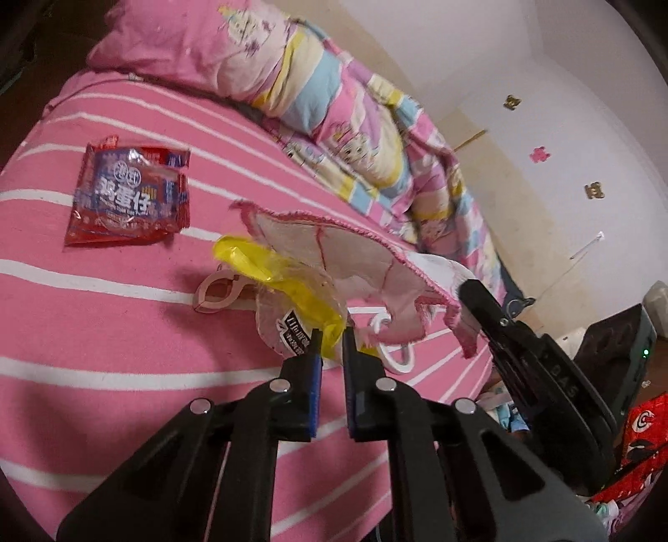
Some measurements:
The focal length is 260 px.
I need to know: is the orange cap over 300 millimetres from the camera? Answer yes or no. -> I can't find the orange cap in this picture.
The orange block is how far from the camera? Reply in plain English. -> This image doesn't seem to have an orange block in it.
How far is the point at x=435, y=78 away from the yellow plastic wrapper @ x=288, y=288? Reply in plain English. -> They're about 2129 millimetres apart.
Where in the image do you see a red snack packet, and how far from the camera (in mm)? -> x=130, y=196, 155 millimetres
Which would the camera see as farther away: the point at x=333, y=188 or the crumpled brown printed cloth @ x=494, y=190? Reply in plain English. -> There isn't a crumpled brown printed cloth in this view.
